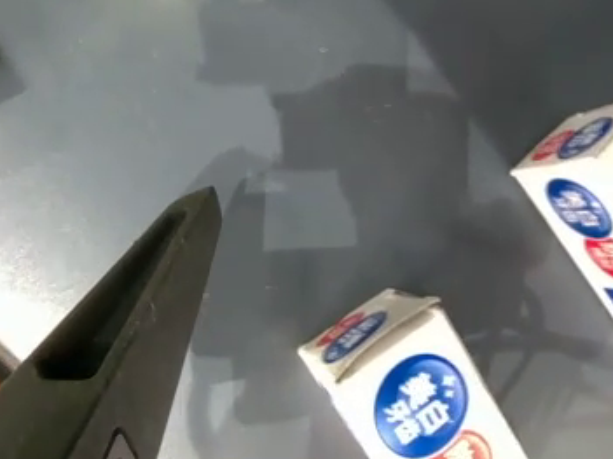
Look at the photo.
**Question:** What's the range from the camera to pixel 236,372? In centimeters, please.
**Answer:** 19.0

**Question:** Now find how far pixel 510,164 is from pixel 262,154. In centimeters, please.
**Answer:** 9.3

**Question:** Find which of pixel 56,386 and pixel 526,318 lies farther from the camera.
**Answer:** pixel 526,318

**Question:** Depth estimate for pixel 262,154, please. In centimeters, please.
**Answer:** 18.8

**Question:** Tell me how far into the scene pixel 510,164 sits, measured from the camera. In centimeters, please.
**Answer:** 20.8

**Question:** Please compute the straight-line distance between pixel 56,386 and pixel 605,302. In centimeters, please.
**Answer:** 20.0

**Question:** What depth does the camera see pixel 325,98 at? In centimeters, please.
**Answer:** 19.2

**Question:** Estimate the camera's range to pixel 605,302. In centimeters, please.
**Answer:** 21.2

